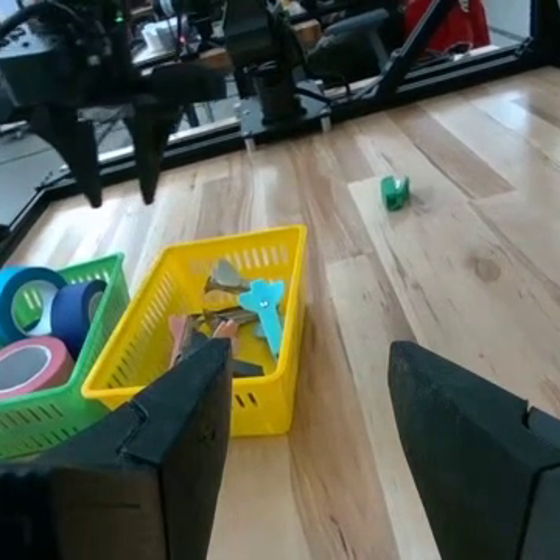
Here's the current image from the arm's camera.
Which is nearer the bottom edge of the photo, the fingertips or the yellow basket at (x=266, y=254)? the fingertips
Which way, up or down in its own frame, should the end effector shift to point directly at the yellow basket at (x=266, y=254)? down
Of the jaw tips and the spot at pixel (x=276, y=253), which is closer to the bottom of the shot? the jaw tips
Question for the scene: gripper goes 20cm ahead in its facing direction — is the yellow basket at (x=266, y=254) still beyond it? yes
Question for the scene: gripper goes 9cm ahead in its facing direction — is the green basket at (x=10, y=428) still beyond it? yes
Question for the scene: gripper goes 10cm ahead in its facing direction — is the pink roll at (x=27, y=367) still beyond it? yes
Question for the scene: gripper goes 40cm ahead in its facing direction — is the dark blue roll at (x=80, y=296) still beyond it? no
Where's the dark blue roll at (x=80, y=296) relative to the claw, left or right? left
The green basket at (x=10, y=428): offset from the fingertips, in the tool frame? left: 16.2cm, down: 12.5cm, forward: 15.0cm
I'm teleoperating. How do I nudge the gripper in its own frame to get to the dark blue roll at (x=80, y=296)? left: 14.3cm, down: 7.3cm, forward: 23.2cm
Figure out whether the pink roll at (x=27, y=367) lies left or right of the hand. left
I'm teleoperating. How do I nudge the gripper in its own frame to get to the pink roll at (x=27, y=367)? left: 16.5cm, down: 10.4cm, forward: 18.6cm
